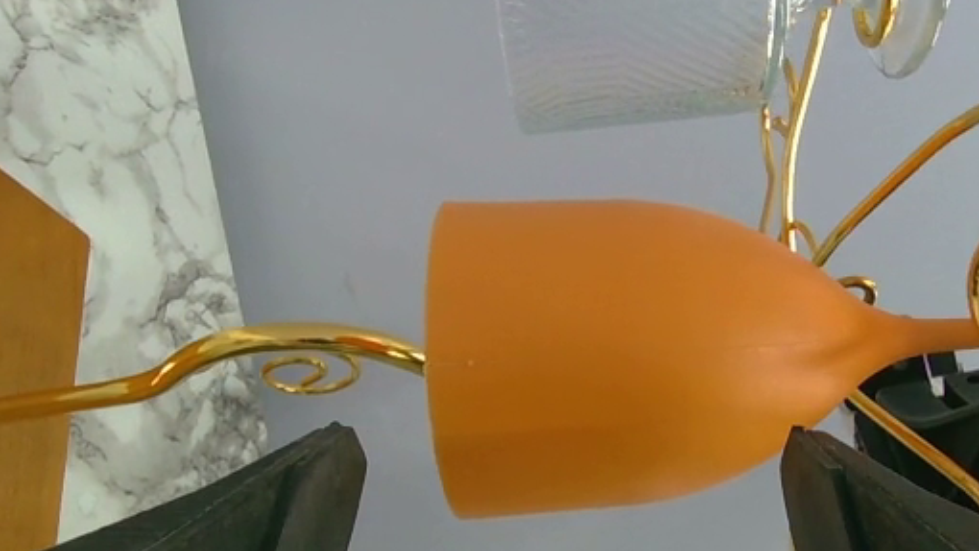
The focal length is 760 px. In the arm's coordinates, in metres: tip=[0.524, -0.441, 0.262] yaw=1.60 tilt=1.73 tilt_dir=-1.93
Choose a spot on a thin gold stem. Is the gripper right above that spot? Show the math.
Thin gold stem: at (348, 342)
Spot straight below the gripper: left of the image
Offset right in the image ~ -0.063 m (measured in the arm's xy plane; from this camera angle, the point appears right of the landing spot)
Offset up in the image ~ 0.084 m
Image right, in the arm's axes = (cos(yaw), sin(yaw)) = (cos(1.60), sin(1.60)) = (-0.029, 1.000)
Image up, in the arm's axes = (-sin(yaw), cos(yaw)) = (-1.000, -0.029)
Move = offset right * image right + offset up * image up = -0.063 * (-0.029, 1.000) + 0.084 * (-1.000, -0.029) = (-0.082, -0.065) m
Goal = tip + move = (0.524, -0.441) + (-0.082, -0.065) = (0.442, -0.506) m
Length of the move = sqrt((-0.082)**2 + (-0.065)**2) = 0.105 m
Lined up (within 0.02 m)? 0.105 >= 0.02, so no
